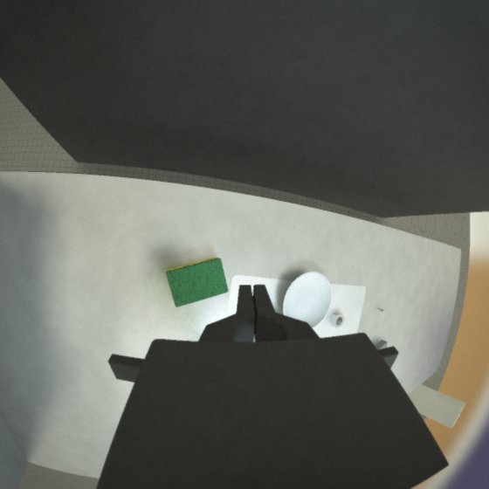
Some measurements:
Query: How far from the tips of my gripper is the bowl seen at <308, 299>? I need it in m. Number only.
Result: 0.354
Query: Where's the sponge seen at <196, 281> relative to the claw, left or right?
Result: left
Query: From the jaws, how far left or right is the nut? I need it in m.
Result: right 0.232
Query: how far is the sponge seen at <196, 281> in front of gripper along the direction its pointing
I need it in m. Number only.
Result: 0.197
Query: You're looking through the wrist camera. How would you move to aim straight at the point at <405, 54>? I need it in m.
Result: right 0.244, up 0.291
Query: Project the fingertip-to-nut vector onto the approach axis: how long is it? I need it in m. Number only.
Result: 0.284
